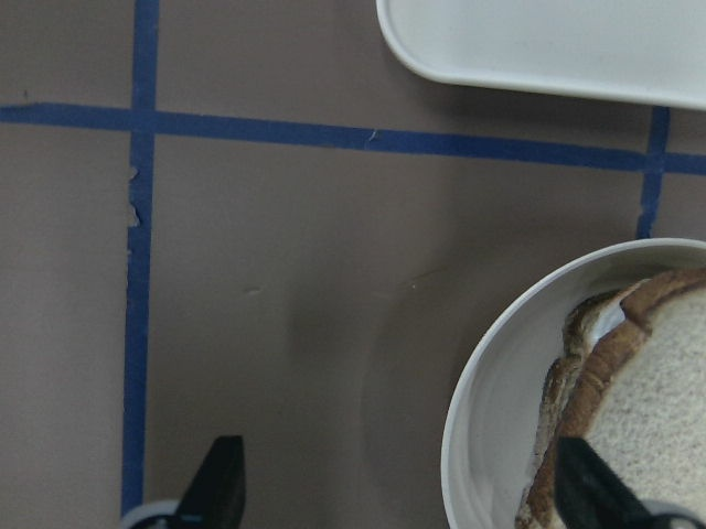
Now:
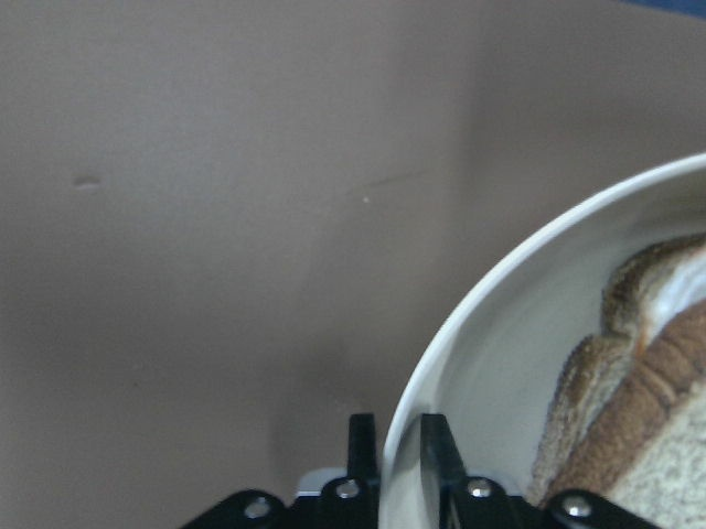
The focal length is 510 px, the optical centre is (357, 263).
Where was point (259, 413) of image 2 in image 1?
[353, 426]
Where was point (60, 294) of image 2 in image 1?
[232, 358]
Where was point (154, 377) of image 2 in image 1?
[288, 407]
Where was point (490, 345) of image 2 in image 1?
[495, 369]
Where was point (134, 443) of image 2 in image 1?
[274, 452]
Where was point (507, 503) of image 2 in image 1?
on the gripper
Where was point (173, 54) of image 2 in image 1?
[302, 214]
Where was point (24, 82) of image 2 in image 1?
[217, 235]
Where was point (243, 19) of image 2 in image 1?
[340, 192]
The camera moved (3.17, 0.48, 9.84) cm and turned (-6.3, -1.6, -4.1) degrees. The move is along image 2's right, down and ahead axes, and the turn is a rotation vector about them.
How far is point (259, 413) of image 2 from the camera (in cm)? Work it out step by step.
Match in image 1: (353, 426)
Lens distortion: small
Corrected for the turn = (353, 426) rotated by (6.3, 1.6, 4.1) degrees = (358, 366)
Shift in x = 358 - 259 = 99 px
Pixels from centre = 358 - 357 = 1 px
Depth = (focal length * move right - pixels from centre * move ahead) / shift = (510 * 3.17 - 1 * 9.84) / 99 = (1616.7 - 9.84) / 99 = 1606.86 / 99 = 16.2 cm
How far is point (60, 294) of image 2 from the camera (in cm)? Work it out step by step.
Match in image 1: (232, 358)
Lens distortion: small
Corrected for the turn = (232, 358) rotated by (6.3, 1.6, 4.1) degrees = (244, 292)
Shift in x = 244 - 60 = 184 px
Pixels from centre = 244 - 357 = -113 px
Depth = (focal length * move right - pixels from centre * move ahead) / shift = (510 * 3.17 - (-113) * 9.84) / 184 = (1616.7 - (-1111.92)) / 184 = 2728.62 / 184 = 14.8 cm
